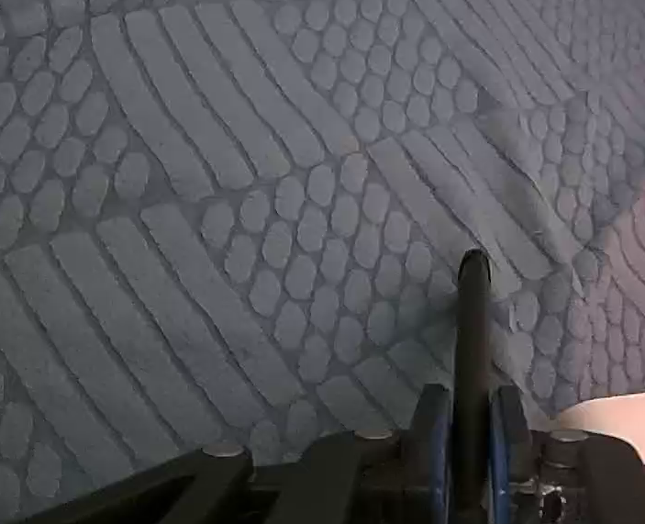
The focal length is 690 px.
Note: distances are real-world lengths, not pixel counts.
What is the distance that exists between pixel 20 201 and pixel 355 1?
0.141m

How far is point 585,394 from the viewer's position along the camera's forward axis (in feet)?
0.712

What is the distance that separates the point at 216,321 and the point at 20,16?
109 millimetres

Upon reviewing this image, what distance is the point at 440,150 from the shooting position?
0.767 feet

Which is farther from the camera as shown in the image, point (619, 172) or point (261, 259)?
point (619, 172)

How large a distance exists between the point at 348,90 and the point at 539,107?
3.42 inches

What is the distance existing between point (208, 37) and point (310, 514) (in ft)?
0.557

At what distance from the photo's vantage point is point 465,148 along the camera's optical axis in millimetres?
238

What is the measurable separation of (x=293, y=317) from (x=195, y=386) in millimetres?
35

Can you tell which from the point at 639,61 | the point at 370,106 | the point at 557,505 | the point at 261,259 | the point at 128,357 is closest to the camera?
the point at 557,505

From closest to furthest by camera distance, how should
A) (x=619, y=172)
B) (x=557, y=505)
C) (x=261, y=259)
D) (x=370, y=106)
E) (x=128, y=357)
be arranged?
(x=557, y=505) → (x=128, y=357) → (x=261, y=259) → (x=370, y=106) → (x=619, y=172)

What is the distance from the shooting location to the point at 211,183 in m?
0.196

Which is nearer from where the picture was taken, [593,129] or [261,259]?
[261,259]

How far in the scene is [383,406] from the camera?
19.2cm

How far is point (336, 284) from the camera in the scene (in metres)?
0.201

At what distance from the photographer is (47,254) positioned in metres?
0.172

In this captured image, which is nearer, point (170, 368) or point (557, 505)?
point (557, 505)

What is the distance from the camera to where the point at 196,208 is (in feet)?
0.632

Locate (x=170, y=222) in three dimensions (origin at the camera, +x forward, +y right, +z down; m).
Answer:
(0.188, -0.042, -0.011)

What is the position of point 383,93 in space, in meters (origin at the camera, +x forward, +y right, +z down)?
(0.233, 0.020, -0.058)

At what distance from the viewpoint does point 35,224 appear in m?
0.172

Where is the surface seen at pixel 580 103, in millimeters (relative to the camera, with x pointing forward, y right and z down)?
(273, 108, -68)
